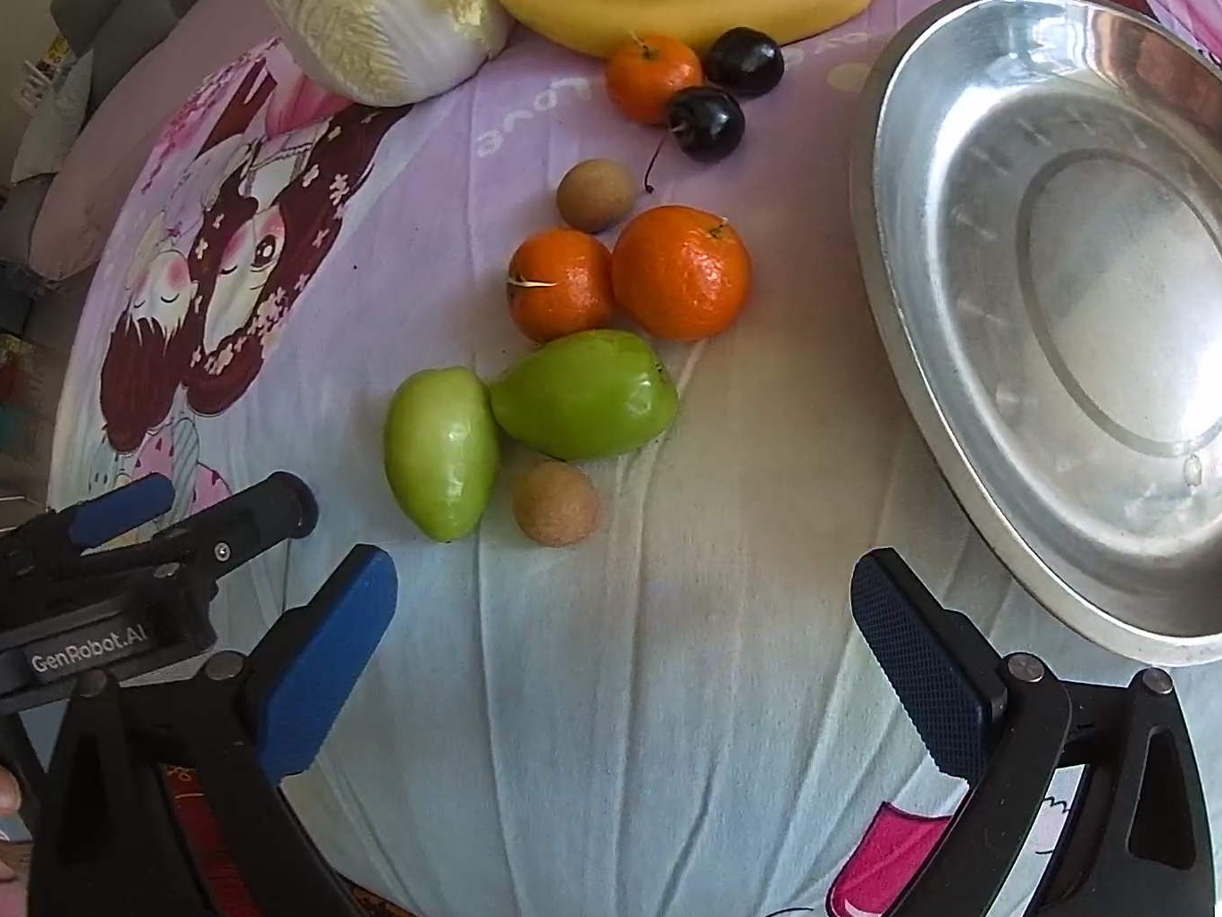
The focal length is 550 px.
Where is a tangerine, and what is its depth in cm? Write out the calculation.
Pixel: (681, 264)
Edge pixels: (613, 273), (751, 273)
Apparent size = 751 - 613 = 138 px
Physical size ≈ 3.9 cm
Depth = focal length × physical size / apparent size = 550 × 3.9 / 138 = 15.5 cm
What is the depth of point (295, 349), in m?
0.220
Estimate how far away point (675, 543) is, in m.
0.150
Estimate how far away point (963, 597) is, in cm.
12.0
